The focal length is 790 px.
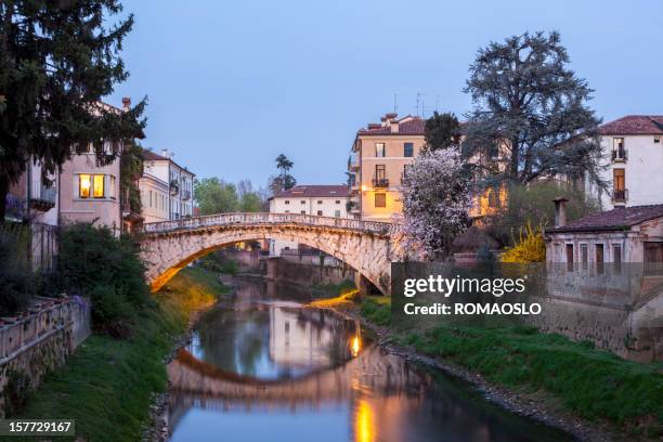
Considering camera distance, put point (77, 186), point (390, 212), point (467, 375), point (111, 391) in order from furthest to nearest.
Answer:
point (390, 212), point (77, 186), point (467, 375), point (111, 391)

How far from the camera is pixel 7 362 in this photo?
15984 millimetres

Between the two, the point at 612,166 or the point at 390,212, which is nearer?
the point at 612,166

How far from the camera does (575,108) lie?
42781 millimetres

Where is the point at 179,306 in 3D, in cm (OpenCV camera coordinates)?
(-1023, 572, 5334)

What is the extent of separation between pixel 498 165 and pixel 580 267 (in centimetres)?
1675

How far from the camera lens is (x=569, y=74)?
4325 cm

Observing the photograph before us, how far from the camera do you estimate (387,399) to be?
2939cm

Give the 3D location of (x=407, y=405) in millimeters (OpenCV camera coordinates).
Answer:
(2732, 6606, 28391)

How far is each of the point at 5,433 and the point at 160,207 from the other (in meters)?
61.2

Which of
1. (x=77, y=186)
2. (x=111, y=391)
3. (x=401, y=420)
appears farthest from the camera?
(x=77, y=186)

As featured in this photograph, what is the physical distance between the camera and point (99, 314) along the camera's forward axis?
30.2 metres

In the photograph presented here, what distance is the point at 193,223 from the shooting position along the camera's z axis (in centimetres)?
5362

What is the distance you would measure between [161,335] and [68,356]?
614 inches

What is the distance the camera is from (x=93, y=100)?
78.9 ft

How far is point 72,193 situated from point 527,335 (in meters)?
26.9

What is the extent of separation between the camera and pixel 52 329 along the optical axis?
20.9m

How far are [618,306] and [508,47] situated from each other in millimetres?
21412

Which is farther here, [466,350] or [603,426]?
[466,350]

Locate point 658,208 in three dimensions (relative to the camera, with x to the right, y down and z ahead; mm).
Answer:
(11637, -444, 28281)

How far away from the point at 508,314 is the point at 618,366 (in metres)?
13.0

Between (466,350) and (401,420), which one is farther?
(466,350)

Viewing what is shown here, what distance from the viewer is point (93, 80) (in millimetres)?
23484
